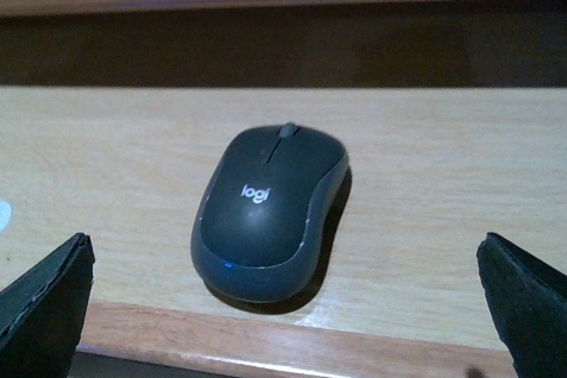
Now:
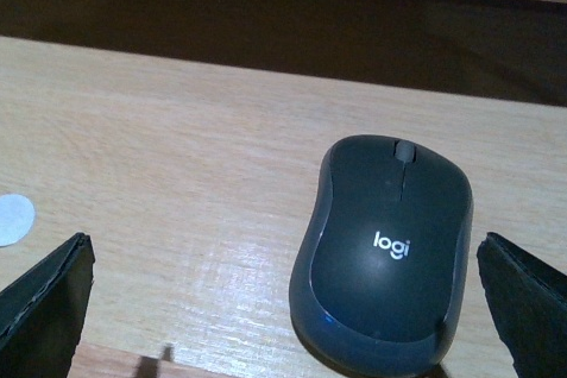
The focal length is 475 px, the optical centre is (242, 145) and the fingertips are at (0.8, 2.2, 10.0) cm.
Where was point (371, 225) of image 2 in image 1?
[243, 181]
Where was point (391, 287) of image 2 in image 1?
[255, 225]
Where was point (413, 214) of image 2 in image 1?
[275, 170]
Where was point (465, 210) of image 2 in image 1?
[332, 168]
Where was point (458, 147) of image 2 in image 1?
[354, 130]
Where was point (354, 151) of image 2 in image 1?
[244, 135]
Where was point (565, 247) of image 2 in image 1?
[435, 197]
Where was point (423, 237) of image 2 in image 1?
[281, 184]
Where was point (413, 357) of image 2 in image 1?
[277, 277]
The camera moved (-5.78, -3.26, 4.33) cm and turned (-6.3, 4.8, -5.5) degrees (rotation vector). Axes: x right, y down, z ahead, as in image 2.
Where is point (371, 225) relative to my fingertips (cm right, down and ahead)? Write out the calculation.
Same point in image 1: (243, 181)
Lens distortion: small
Corrected for the turn = (243, 181) rotated by (6.3, -4.8, 5.5) degrees = (202, 127)
Parallax in x = 202 - 371 = -169 px
Pixels from centre = 202 - 242 = -40 px
Depth = (focal length * move right - pixels from centre * move ahead) / parallax = (475 * (-5.78) - (-40) * 4.33) / (-169) = (-2745.5 - (-173.2)) / (-169) = -2572.3 / (-169) = 15.2 cm
Right of the camera = (x - centre x) * depth / focal length = (371 - 242) * 15.2 / 475 = 4.1 cm
Down from the camera = (y - centre y) * depth / focal length = (225 - 145) * 15.2 / 475 = 2.6 cm
From the fingertips = (right, down, depth) - fingertips = (4.1, 2.6, 15.2) - (0.8, 2.2, 10.0) = (3.3, 0.4, 5.2) cm
Would closing now pinch that exact spot? no
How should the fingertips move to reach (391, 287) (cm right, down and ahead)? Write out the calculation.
Same point in image 1: (255, 225)
Lens distortion: small
Corrected for the turn = (255, 225) rotated by (6.3, -4.8, 5.5) degrees = (210, 171)
Parallax in x = 210 - 391 = -181 px
Pixels from centre = 210 - 242 = -32 px
Depth = (focal length * move right - pixels from centre * move ahead) / parallax = (475 * (-5.78) - (-32) * 4.33) / (-181) = (-2745.5 - (-138.56)) / (-181) = -2606.94 / (-181) = 14.4 cm
Right of the camera = (x - centre x) * depth / focal length = (391 - 242) * 14.4 / 475 = 4.5 cm
Down from the camera = (y - centre y) * depth / focal length = (287 - 145) * 14.4 / 475 = 4.3 cm
From the fingertips = (right, down, depth) - fingertips = (4.5, 4.3, 14.4) - (0.8, 2.2, 10.0) = (3.7, 2.1, 4.4) cm
Would closing now pinch that exact spot? no
